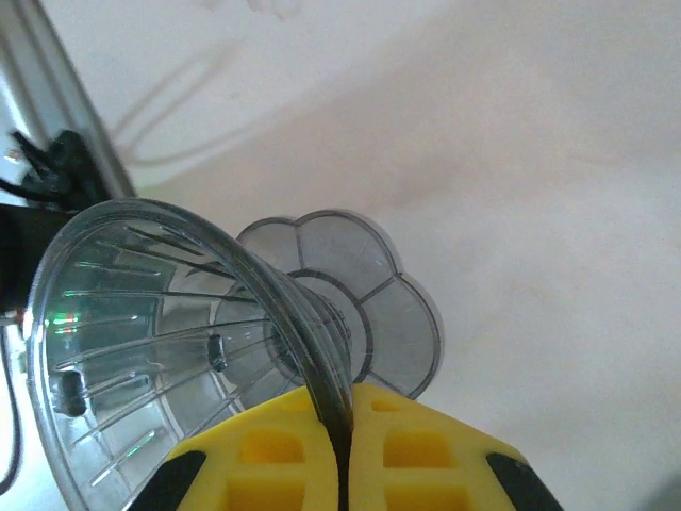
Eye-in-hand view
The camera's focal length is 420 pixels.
[INFO] distant one of the desk near [512, 139], the dripper near [160, 318]: the desk
[INFO] depth at the spot at pixel [208, 357]: 15.5 cm
[INFO] viewer distance to the spot at pixel [466, 136]: 20.2 cm
[INFO] the spot at pixel [535, 127] depth value: 19.0 cm
[INFO] farther of the spot at pixel [509, 247] and the spot at pixel [235, 351]: the spot at pixel [509, 247]
[INFO] the spot at pixel [374, 281] distance from lens: 21.2 cm
[INFO] depth of the spot at pixel [566, 96]: 18.6 cm
